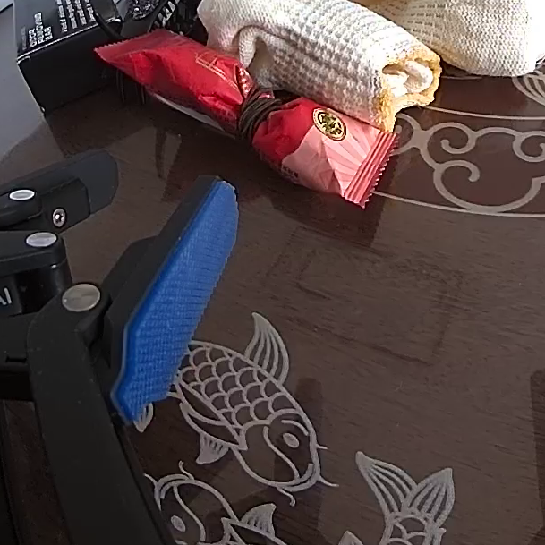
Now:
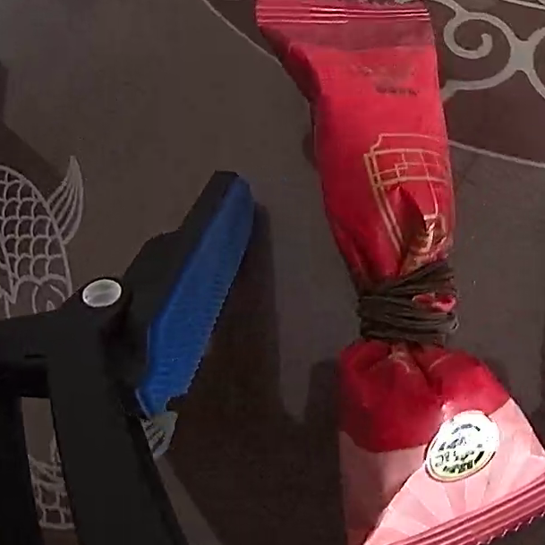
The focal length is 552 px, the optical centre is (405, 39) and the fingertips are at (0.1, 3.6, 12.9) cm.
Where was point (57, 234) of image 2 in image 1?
[269, 377]
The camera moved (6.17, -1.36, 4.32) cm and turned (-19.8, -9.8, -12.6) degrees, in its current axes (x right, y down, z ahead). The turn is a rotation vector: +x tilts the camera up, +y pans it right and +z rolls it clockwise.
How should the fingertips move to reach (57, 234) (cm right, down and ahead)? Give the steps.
Same point in image 1: (269, 377)
Lens distortion: too large to triangulate
Estimated depth ≈ 11.4 cm
Right of the camera ≈ -8.9 cm
Down from the camera ≈ 5.0 cm
From the fingertips = (right, down, depth) − fingertips = (-8.9, 5.0, 11.4) − (0.1, 3.6, 12.9) = (-9.0, 1.4, -1.5) cm
Would the fingertips close on that exact spot? no
